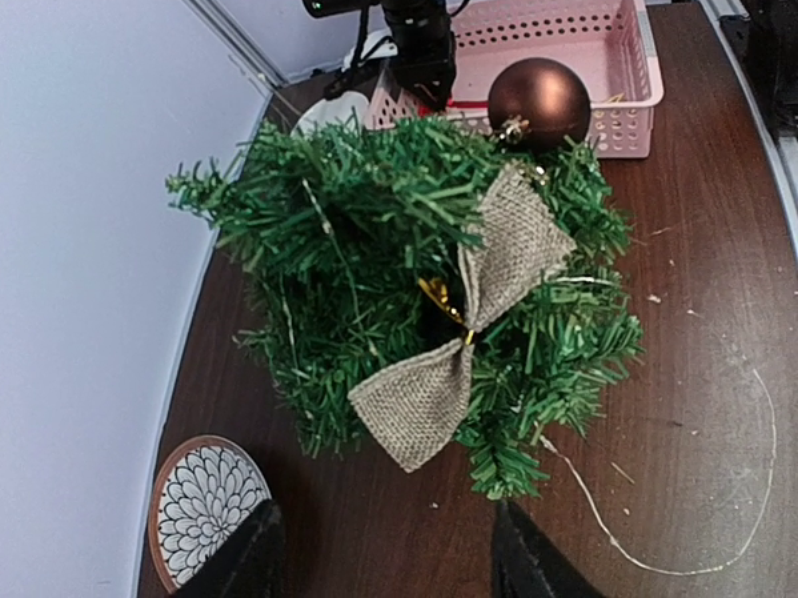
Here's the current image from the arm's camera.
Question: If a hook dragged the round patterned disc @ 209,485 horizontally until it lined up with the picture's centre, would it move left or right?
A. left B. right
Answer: B.

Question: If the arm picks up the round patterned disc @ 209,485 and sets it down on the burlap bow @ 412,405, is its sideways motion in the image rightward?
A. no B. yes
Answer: B.

